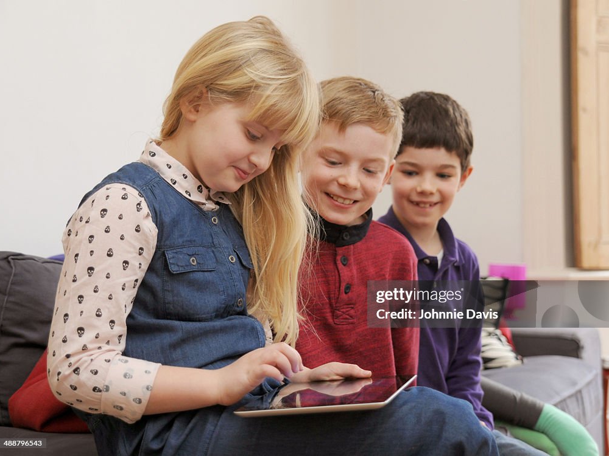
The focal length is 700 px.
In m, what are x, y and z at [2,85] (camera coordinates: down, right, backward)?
(-0.33, -0.69, -1.61)

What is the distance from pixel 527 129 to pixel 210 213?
303 centimetres

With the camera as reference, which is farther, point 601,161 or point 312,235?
point 601,161

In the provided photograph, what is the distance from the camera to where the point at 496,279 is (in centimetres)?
323

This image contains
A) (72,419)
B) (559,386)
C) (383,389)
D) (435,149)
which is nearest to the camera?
(383,389)

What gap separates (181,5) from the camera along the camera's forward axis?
2.32 metres

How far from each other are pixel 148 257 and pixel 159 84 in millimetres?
1391

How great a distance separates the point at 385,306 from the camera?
1.41m

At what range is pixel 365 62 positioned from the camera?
13.3 ft

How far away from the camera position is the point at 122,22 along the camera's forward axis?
6.64ft

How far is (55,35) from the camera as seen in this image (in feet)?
5.79

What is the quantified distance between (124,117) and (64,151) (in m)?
0.29

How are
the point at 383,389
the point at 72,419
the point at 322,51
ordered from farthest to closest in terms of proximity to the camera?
the point at 322,51 → the point at 72,419 → the point at 383,389

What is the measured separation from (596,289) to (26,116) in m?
3.07

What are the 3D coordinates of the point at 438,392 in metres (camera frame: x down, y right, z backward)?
(0.21, 0.17, -0.90)

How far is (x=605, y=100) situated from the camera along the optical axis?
3748 mm

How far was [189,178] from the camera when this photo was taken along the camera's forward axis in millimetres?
1043

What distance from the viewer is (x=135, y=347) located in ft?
3.13

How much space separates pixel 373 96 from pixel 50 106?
0.85 m

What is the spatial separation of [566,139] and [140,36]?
8.42 feet

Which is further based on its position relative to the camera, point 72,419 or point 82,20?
point 82,20

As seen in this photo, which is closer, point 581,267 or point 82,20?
point 82,20

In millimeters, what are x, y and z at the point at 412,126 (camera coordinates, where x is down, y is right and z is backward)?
(-249, 266, -1730)
